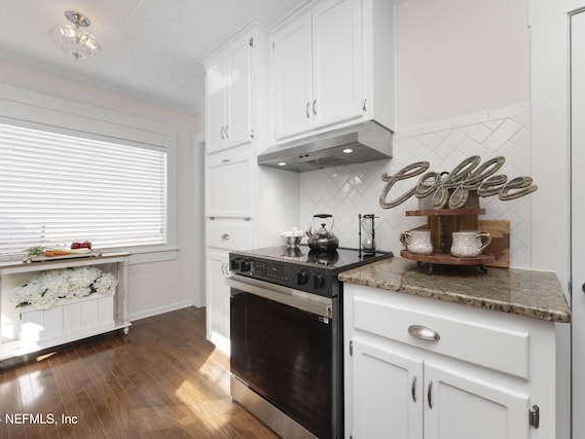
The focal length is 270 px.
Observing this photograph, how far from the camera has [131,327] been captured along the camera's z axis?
2.98 m

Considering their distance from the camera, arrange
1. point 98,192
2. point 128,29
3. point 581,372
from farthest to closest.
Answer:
point 98,192
point 128,29
point 581,372

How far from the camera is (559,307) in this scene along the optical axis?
0.77 m

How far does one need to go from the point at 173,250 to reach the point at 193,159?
127cm

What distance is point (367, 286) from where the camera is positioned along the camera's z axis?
1.15 meters

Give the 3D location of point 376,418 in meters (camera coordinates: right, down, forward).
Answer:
(0.36, 0.85, 1.13)

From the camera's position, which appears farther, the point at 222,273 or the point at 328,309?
the point at 222,273

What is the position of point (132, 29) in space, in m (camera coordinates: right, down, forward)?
(-1.25, -1.49, 2.08)

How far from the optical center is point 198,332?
2.84 m

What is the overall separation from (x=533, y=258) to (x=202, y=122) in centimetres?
363

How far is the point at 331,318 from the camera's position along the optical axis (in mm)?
1221

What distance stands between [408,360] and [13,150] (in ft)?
11.7

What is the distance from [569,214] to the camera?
119cm

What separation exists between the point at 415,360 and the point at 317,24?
1.99m

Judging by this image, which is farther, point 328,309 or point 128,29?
point 128,29

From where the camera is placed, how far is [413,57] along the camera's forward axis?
1684mm

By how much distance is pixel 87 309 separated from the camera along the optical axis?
2600 millimetres

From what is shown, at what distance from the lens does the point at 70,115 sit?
108 inches

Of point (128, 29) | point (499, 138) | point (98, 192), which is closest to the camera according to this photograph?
point (499, 138)

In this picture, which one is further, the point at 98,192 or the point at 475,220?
the point at 98,192

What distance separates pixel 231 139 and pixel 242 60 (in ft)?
2.02

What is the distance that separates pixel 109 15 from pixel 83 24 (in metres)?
0.25

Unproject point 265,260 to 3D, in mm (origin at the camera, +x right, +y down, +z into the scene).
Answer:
(-155, 240, 1542)
